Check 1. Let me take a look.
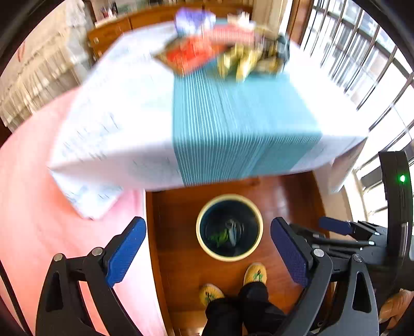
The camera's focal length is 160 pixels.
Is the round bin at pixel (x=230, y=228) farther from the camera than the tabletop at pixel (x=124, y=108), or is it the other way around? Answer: round bin
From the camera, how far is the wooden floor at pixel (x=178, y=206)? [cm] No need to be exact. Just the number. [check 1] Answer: 81
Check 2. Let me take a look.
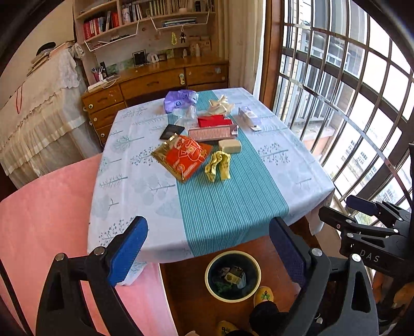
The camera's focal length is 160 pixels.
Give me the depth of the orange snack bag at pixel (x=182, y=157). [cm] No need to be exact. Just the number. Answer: 39
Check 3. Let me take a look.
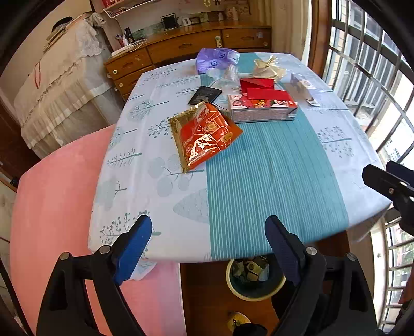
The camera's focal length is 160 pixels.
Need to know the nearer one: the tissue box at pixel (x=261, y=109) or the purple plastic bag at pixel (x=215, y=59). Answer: tissue box
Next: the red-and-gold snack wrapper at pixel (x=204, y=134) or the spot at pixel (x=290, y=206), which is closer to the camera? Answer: spot at pixel (x=290, y=206)
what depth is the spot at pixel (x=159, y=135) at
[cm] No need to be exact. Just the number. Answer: 32
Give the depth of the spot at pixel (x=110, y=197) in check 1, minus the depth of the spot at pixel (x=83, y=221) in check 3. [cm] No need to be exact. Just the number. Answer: -11
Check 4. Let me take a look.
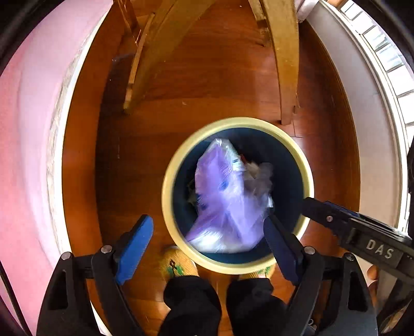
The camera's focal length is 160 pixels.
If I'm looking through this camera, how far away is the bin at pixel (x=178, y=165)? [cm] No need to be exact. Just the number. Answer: 21
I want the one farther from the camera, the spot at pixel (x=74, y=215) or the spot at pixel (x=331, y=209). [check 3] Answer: spot at pixel (x=74, y=215)
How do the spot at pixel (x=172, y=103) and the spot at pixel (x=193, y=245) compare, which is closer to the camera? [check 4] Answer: spot at pixel (x=193, y=245)
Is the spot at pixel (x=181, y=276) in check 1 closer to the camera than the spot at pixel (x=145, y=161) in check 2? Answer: No
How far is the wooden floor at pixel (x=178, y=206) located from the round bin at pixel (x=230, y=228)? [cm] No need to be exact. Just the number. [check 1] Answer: 28
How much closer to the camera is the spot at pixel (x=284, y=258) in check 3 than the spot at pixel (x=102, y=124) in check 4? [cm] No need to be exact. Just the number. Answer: 36
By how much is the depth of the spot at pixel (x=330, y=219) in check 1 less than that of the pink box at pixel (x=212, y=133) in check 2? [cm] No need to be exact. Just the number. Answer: 25
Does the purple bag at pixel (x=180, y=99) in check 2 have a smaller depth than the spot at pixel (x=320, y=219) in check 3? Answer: No
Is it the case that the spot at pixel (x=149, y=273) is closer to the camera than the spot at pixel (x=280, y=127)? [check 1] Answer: No
